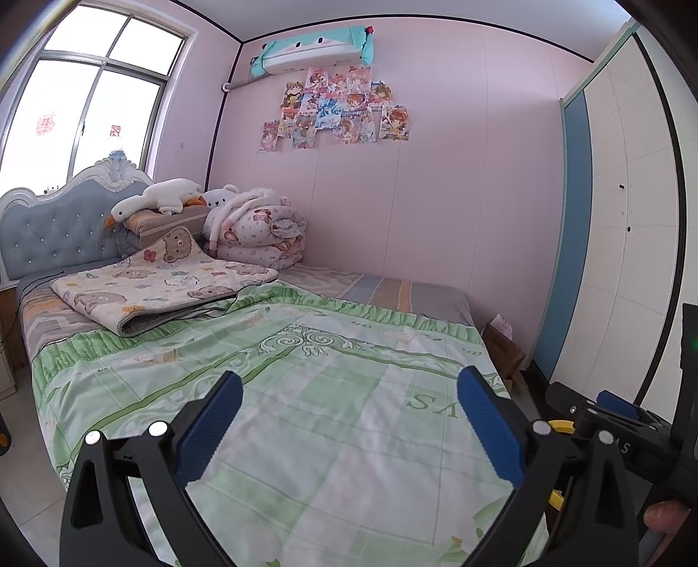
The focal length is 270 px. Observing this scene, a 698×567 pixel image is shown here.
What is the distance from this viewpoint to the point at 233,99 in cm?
191.3

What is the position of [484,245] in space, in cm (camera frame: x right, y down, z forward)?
(88.2, -33.8, 158.2)

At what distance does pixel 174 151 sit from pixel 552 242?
303.0 cm

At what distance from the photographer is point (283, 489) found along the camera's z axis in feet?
0.821

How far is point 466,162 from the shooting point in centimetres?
149.5

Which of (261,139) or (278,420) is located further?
(261,139)

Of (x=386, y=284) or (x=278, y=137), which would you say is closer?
(x=386, y=284)

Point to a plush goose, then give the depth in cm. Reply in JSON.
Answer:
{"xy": [157, 201], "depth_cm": 130.6}

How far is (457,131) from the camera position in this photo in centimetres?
145.5

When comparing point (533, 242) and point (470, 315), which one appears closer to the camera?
point (470, 315)

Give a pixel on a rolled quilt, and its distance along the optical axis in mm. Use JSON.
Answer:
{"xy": [257, 236], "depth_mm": 1444}

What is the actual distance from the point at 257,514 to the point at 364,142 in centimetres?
199.1

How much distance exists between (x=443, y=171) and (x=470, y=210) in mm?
314

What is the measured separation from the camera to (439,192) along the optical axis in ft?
5.264

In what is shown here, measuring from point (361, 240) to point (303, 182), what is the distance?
64.0 centimetres

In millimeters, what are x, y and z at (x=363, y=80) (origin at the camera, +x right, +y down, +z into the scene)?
(103, -1654, 1547)

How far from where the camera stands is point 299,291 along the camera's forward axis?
1144 millimetres

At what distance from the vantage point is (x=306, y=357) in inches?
23.84

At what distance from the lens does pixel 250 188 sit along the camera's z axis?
6.689 feet

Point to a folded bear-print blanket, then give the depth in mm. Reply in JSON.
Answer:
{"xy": [161, 284], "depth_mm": 886}
